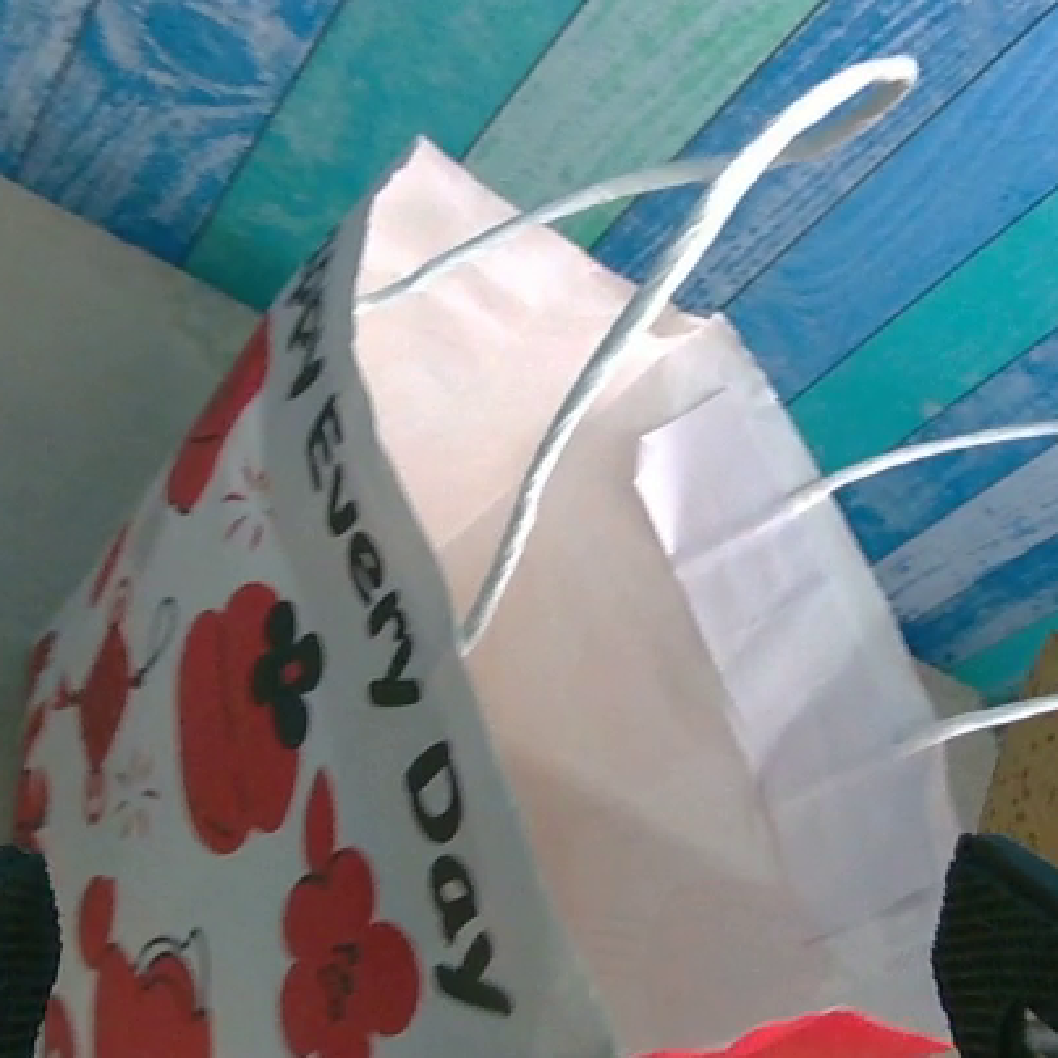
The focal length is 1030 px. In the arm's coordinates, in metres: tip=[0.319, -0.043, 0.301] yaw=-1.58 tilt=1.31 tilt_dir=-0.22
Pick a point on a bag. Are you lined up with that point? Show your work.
Bag: pixel (433, 776)
Spot straight below the gripper: below the picture
Gap right in the picture ~ 0.023 m
Gap up in the picture ~ 0.043 m
Picture right, in the arm's axes = (cos(yaw), sin(yaw)) = (cos(-1.58), sin(-1.58)) = (-0.009, -1.000)
Picture up, in the arm's axes = (-sin(yaw), cos(yaw)) = (1.000, -0.009)
Move = gap right * picture right + gap up * picture up = 0.023 * (-0.009, -1.000) + 0.043 * (1.000, -0.009) = (0.043, -0.023) m
New position = tip + move = (0.319, -0.043) + (0.043, -0.023) = (0.362, -0.066) m
Distance to move = sqrt(0.043**2 + (-0.023)**2) = 0.049 m
Lined up (within 0.02 m)? 0.049 >= 0.02, so no
